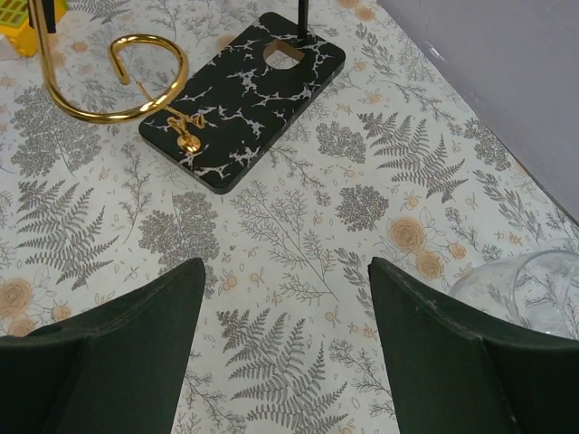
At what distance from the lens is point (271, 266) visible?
38.3 centimetres

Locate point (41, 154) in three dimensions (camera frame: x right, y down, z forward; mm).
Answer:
(-304, -82, 430)

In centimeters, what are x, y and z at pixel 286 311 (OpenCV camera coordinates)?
(-0.4, 9.3, 36.6)

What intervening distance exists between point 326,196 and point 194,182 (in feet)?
0.51

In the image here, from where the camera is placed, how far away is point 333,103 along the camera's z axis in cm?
46.7

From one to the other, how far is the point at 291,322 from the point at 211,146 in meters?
0.22

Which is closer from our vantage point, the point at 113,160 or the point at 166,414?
the point at 166,414

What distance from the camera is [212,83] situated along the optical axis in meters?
0.45

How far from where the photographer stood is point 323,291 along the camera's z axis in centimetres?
37.4

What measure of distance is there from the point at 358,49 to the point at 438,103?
5.42 inches

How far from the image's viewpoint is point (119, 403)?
77 millimetres

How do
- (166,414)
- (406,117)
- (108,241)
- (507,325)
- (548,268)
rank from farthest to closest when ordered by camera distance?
(406,117)
(108,241)
(548,268)
(166,414)
(507,325)

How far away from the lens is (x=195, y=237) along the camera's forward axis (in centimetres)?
39.4

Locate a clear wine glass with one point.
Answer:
(543, 271)

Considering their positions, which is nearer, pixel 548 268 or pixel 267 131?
pixel 548 268

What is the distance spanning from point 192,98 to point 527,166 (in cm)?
42.8

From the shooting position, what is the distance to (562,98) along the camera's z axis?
37.9 centimetres

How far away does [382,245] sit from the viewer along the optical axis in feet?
1.29
